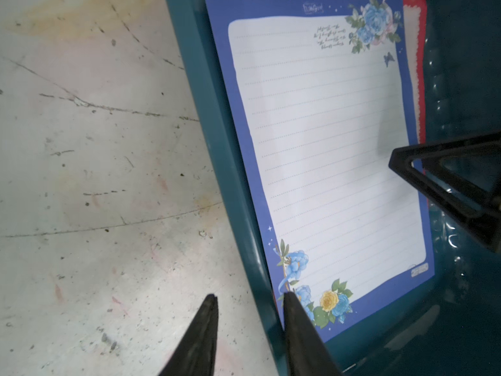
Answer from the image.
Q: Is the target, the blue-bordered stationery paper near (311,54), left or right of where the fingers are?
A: Right.
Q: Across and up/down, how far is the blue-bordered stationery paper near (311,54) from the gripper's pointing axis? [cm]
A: Right 4.5 centimetres, then up 9.5 centimetres.
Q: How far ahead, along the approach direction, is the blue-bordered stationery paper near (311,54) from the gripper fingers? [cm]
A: 12.0 centimetres.
